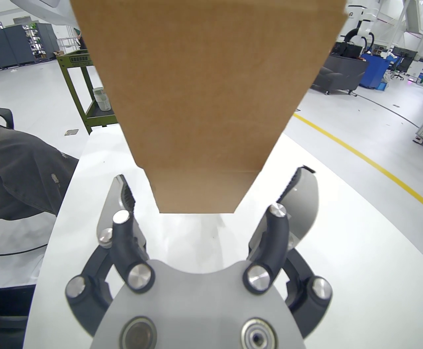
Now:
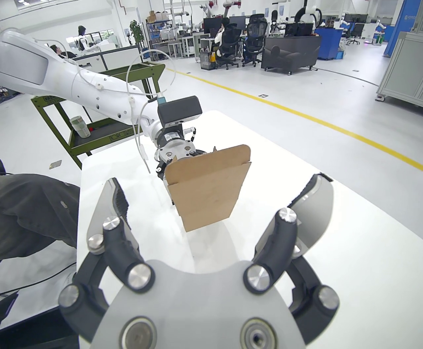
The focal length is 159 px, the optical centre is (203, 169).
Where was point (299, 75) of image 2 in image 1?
[337, 97]
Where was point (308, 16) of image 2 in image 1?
[359, 38]
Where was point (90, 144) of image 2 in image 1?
[107, 118]
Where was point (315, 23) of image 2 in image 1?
[363, 48]
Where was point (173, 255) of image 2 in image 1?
hidden
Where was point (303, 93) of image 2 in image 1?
[338, 115]
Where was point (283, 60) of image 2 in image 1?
[323, 78]
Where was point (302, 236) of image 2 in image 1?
on the gripper
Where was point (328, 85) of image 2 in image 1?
[365, 114]
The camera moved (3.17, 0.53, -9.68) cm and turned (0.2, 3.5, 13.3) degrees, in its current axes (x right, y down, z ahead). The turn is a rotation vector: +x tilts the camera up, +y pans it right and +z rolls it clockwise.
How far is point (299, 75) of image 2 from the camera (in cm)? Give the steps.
In image 1: (337, 97)
Lens distortion: too large to triangulate
Estimated depth ~ 311.2 cm
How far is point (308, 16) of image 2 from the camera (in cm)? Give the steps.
In image 1: (359, 38)
Lens distortion: too large to triangulate
Estimated depth ~ 268.7 cm
